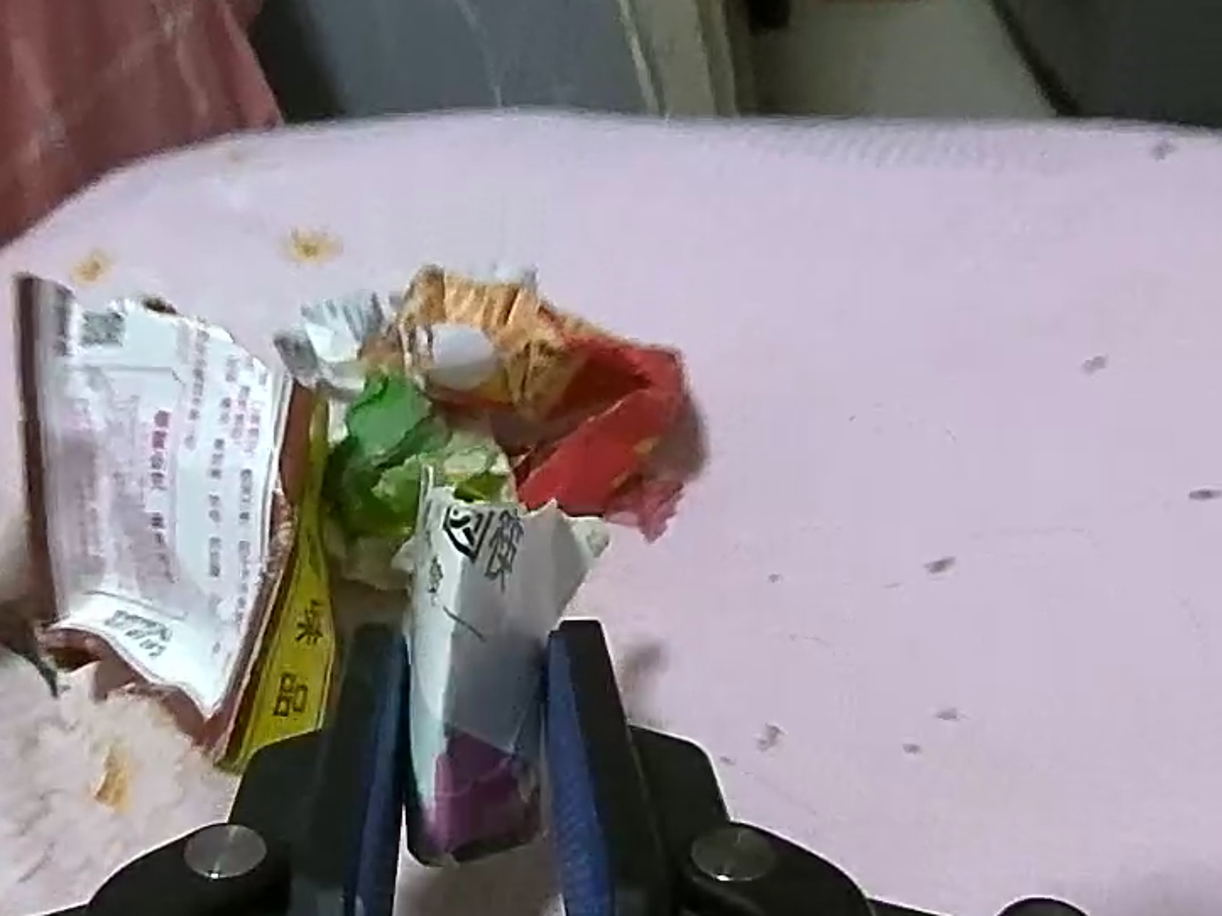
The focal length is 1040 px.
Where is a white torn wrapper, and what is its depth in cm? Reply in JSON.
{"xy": [480, 663], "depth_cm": 10.7}
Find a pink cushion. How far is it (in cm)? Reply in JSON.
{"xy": [1145, 445], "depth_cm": 13.9}
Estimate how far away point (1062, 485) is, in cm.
14.1
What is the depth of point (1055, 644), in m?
0.124
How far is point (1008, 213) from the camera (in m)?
0.192
